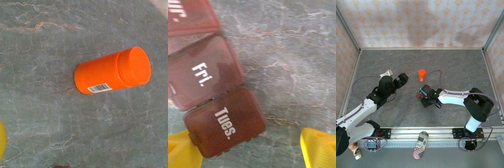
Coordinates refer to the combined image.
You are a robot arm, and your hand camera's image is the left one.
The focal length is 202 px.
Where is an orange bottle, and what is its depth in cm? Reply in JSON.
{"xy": [111, 72], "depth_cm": 26.5}
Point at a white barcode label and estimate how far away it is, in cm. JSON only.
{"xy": [99, 88], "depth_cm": 29.2}
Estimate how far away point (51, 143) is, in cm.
26.1
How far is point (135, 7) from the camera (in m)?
0.535
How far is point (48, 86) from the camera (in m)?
0.280
